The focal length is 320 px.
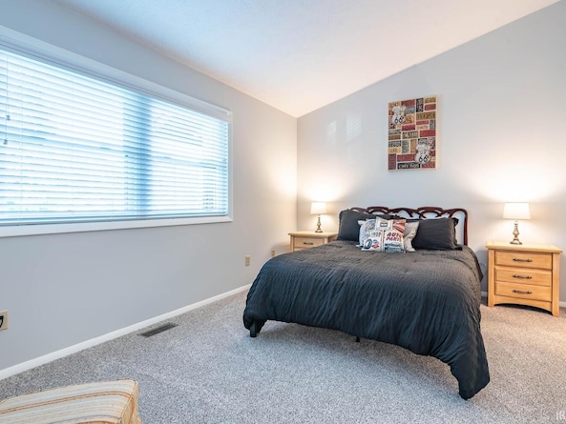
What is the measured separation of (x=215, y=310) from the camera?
10.5 feet

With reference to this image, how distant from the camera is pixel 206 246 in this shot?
3427mm

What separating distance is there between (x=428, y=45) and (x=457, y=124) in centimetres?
96

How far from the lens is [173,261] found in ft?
10.0

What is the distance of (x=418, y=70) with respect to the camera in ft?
13.0

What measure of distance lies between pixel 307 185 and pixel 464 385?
137 inches

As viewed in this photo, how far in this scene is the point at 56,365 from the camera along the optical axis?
2.11m

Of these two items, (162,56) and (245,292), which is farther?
(245,292)

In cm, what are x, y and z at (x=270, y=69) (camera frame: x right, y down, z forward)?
(-13, -154, 344)

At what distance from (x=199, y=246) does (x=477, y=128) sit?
3.39 meters

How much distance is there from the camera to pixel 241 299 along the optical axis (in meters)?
3.56

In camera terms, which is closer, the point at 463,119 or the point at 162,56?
the point at 162,56

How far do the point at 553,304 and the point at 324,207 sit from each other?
103 inches

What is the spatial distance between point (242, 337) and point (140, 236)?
1.22 metres

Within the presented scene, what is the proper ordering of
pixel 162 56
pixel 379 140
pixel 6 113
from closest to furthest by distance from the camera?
pixel 6 113, pixel 162 56, pixel 379 140

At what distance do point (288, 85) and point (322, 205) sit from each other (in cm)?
162

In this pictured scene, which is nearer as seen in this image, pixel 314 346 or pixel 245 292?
pixel 314 346

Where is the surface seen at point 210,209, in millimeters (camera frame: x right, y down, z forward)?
(-799, -32, 3535)

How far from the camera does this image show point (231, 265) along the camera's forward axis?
12.3ft

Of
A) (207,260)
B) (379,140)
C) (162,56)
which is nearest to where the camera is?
(162,56)

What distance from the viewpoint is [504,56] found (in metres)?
3.53

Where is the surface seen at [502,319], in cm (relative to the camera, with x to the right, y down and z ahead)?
(203, 100, 296)

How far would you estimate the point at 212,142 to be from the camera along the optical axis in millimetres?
3505
